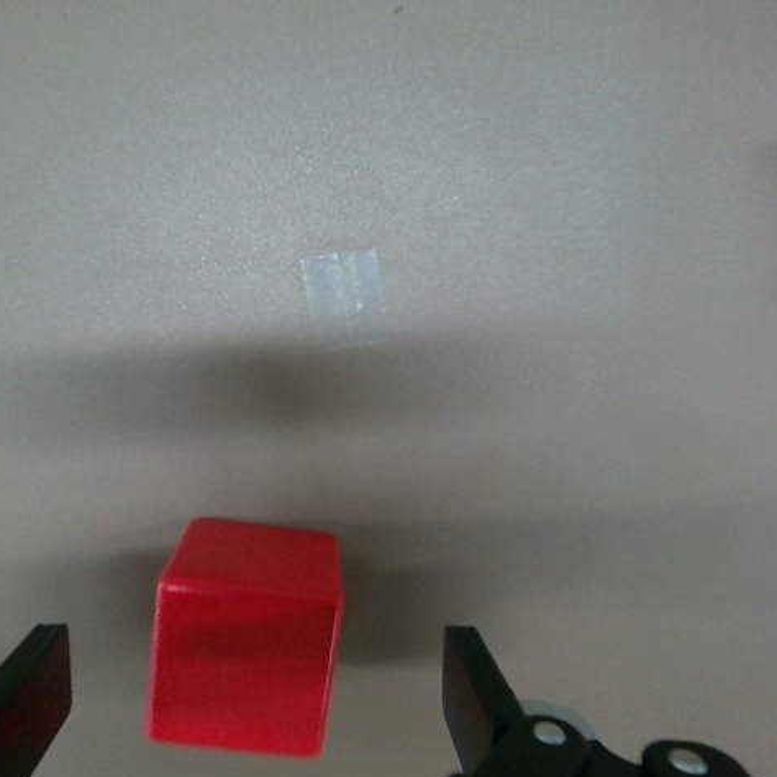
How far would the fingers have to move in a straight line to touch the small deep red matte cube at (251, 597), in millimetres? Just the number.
11
